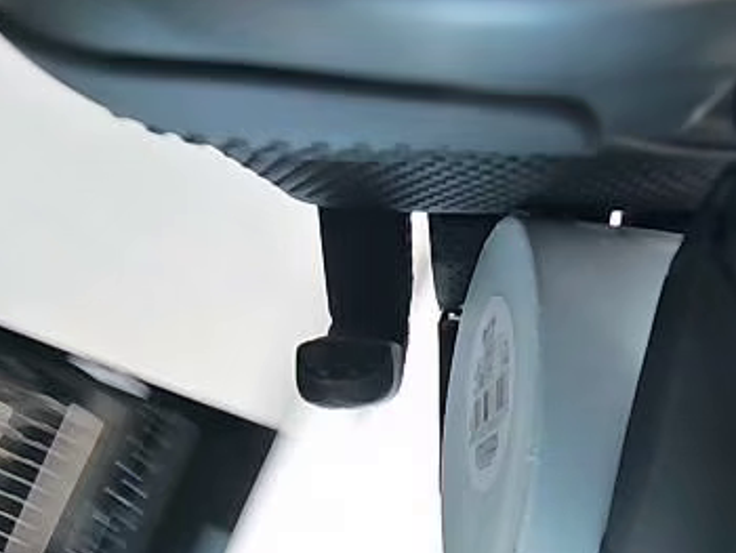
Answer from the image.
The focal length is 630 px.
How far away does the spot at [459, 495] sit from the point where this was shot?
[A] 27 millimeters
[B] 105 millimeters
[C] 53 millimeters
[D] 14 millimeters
[B] 105 millimeters
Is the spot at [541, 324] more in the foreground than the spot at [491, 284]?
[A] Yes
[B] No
[A] Yes
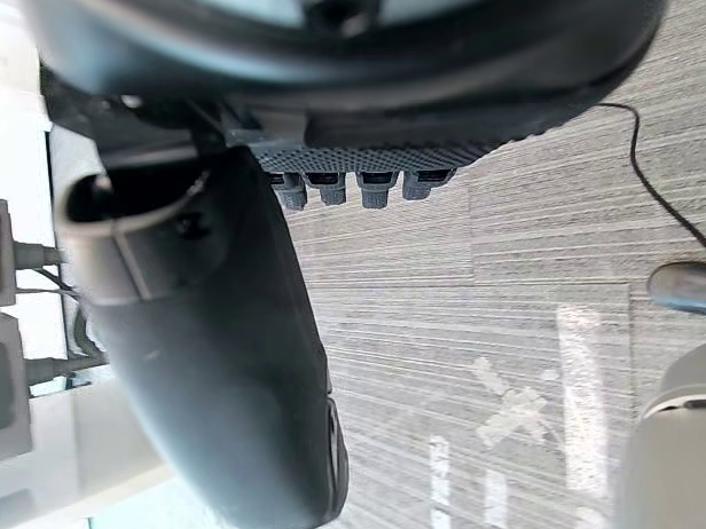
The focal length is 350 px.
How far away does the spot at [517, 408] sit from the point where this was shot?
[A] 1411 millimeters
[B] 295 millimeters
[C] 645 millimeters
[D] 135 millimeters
[C] 645 millimeters
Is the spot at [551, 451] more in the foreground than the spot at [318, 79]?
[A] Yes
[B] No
[B] No
